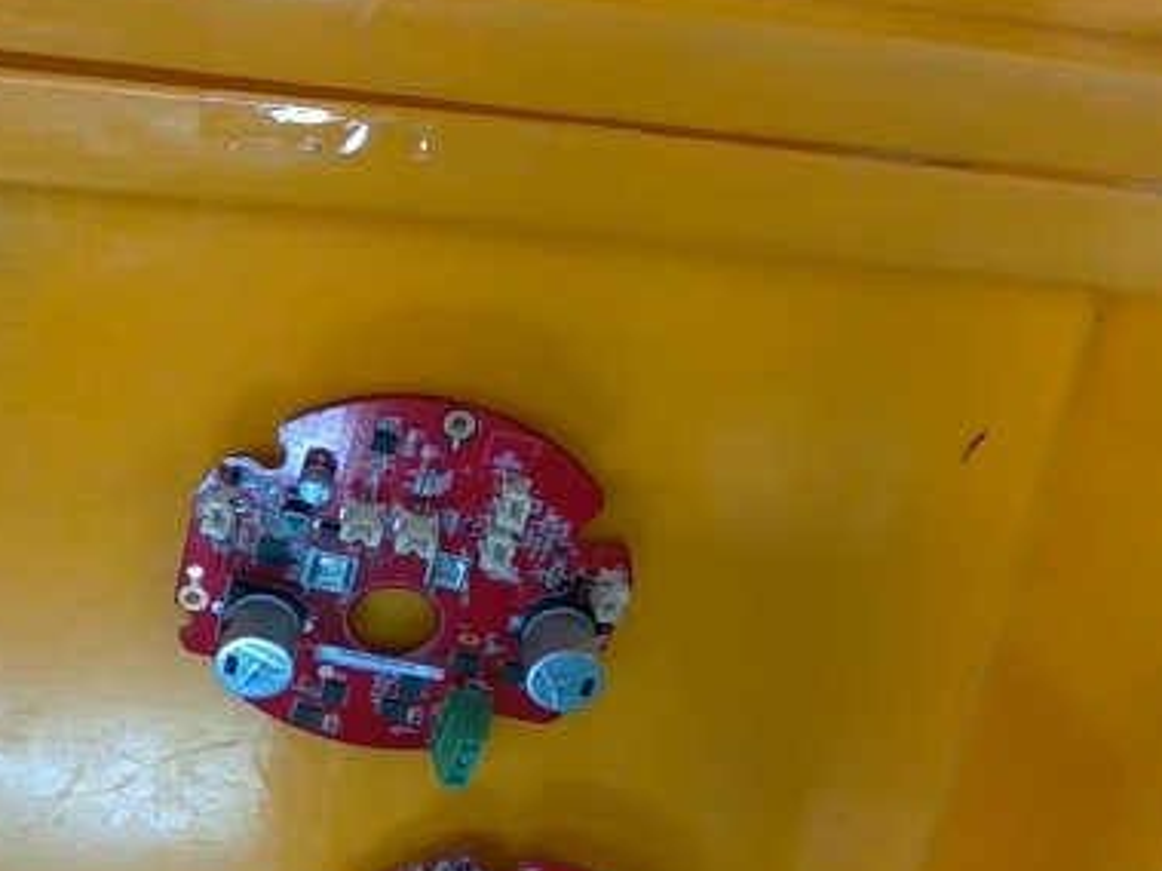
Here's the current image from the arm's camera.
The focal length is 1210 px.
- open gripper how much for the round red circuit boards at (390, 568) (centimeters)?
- Just about 9.1 cm.
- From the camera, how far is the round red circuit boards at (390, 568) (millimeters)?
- Approximately 247 mm.
